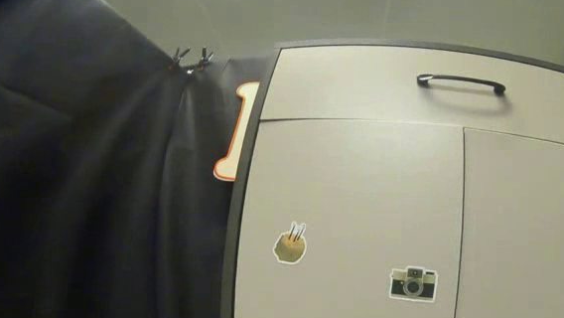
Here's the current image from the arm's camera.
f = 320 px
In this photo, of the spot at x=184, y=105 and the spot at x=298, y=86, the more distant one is the spot at x=184, y=105.
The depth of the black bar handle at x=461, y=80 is 34 centimetres.
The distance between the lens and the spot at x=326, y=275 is 30 centimetres.
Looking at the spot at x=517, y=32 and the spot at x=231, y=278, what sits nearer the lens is the spot at x=231, y=278.
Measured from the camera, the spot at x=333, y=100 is 39 centimetres away.
